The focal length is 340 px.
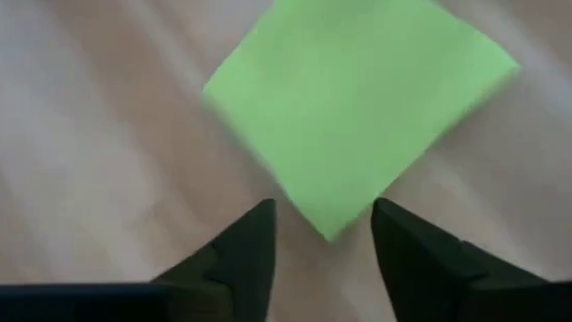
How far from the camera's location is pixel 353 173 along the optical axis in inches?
4.76

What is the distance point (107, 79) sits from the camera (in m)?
0.15

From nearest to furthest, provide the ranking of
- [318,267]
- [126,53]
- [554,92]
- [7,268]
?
1. [554,92]
2. [318,267]
3. [126,53]
4. [7,268]

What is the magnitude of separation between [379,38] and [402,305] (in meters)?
0.09

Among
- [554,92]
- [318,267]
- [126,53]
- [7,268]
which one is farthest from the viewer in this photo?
[7,268]

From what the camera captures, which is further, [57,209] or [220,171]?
[57,209]

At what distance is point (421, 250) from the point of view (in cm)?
7.4

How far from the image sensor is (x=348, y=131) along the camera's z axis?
12.1 centimetres

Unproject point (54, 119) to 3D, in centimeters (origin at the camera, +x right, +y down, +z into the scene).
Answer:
(-11.0, -2.0, 16.4)

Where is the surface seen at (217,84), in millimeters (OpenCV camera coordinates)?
(-27, -31, 137)

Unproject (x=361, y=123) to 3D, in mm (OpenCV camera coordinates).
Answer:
(27, -13, 119)

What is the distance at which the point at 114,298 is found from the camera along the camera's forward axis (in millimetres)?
35

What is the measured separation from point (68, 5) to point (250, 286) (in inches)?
6.37

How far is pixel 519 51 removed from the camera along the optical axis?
0.10 meters

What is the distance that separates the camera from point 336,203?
123mm

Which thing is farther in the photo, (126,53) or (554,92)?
(126,53)

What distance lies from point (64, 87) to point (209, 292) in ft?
0.51

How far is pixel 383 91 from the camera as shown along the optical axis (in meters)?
0.12

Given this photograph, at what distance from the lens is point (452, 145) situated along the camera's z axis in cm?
11.2

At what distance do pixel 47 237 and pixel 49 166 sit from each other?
0.114 feet

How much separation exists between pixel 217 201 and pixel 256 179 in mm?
20

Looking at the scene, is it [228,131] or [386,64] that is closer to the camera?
[386,64]

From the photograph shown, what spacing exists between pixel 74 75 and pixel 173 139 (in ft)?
0.20
